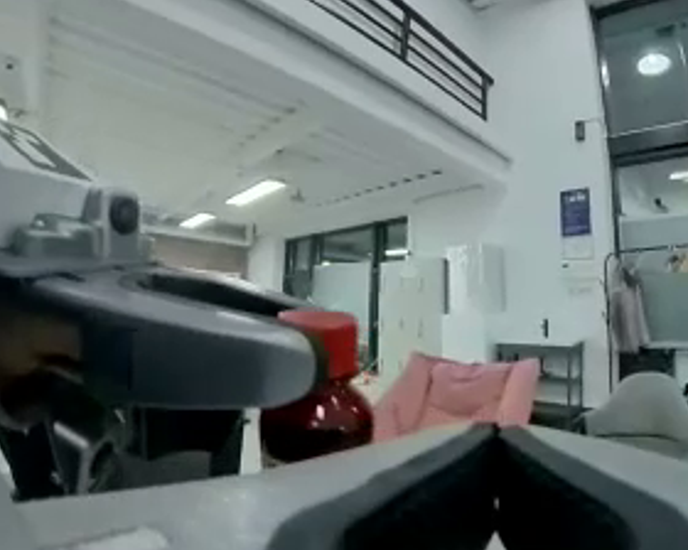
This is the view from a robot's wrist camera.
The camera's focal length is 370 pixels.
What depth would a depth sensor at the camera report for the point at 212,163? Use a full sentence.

The z-distance from the camera to the point at 212,163 is 4.7 m.

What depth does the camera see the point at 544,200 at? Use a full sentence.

The point at 544,200 appears at a camera distance of 3.4 m.

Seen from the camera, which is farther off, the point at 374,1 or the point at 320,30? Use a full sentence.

Of the pair the point at 374,1 and the point at 320,30, the one farther out is the point at 374,1.

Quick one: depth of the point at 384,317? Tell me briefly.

The camera depth at the point at 384,317 is 4.5 m.

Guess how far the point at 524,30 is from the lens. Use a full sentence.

The camera sees the point at 524,30 at a depth of 3.6 m.

